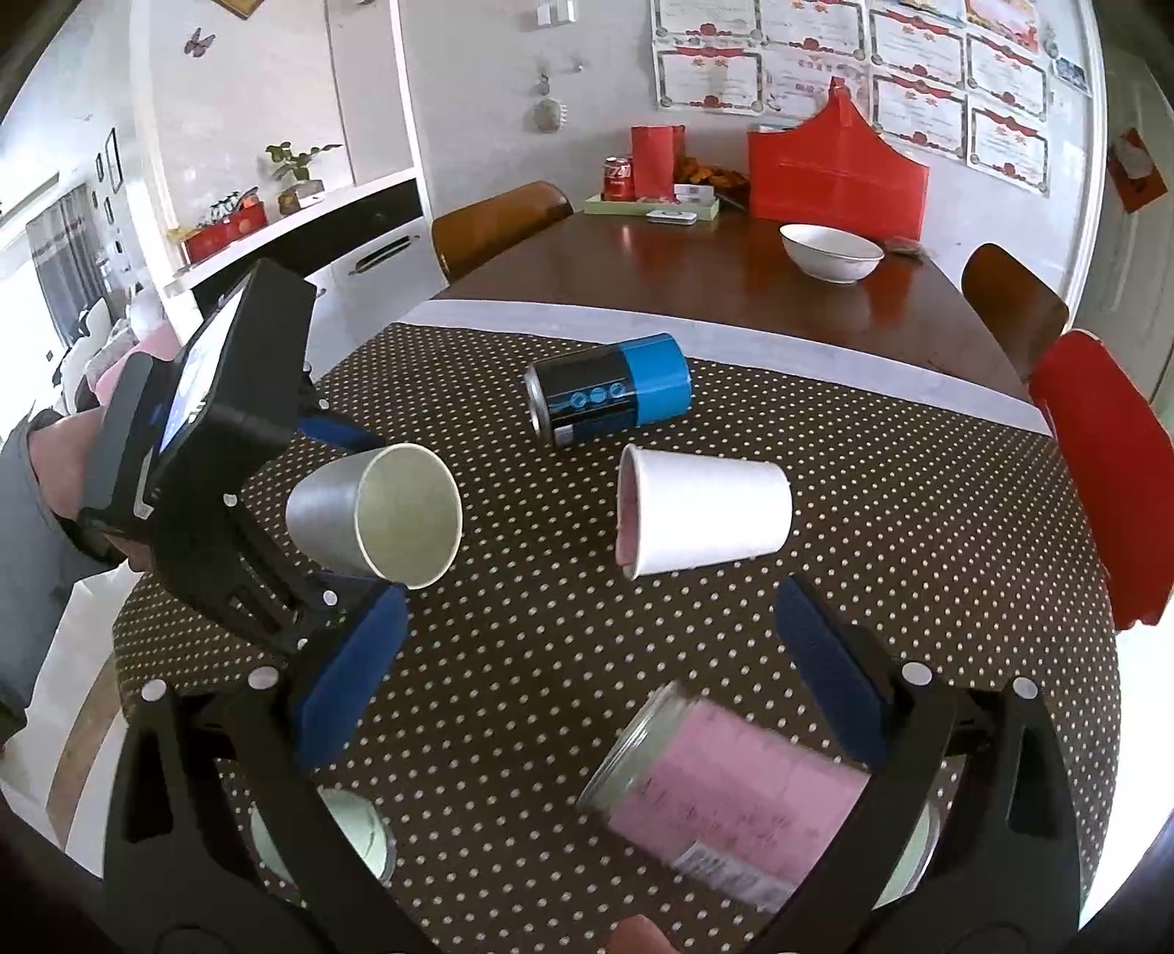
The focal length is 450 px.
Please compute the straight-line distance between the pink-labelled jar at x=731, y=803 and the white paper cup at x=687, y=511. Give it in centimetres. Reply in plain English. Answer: The straight-line distance between the pink-labelled jar at x=731, y=803 and the white paper cup at x=687, y=511 is 13.8 centimetres.
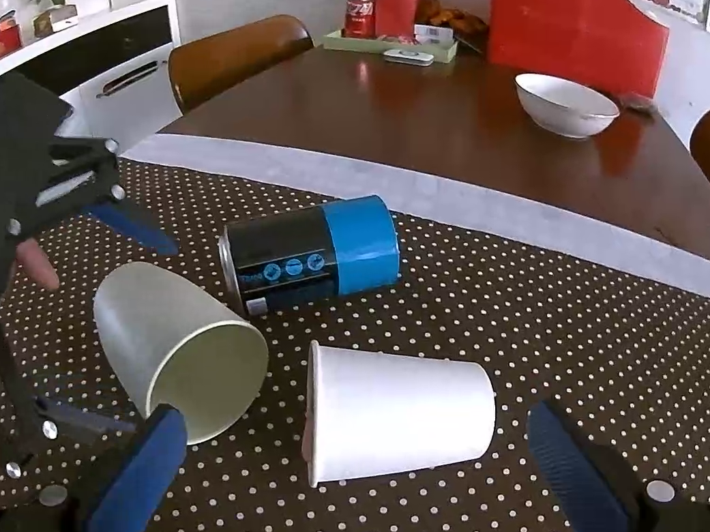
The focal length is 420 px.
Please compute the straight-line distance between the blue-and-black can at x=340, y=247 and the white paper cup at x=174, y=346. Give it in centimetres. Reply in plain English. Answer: The straight-line distance between the blue-and-black can at x=340, y=247 and the white paper cup at x=174, y=346 is 12.7 centimetres.
